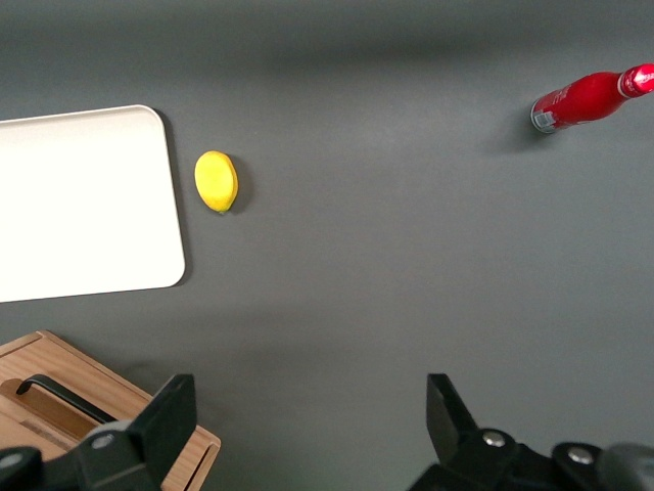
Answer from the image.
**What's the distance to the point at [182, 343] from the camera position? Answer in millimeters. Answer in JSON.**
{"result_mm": 620}

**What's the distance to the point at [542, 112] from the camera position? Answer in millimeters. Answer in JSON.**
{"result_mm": 521}

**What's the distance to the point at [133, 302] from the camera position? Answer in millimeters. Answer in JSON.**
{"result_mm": 613}

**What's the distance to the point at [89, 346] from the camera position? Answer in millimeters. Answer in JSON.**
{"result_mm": 625}

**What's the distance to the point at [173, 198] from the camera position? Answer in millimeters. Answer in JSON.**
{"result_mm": 584}

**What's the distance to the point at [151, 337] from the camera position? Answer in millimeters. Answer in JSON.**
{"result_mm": 620}

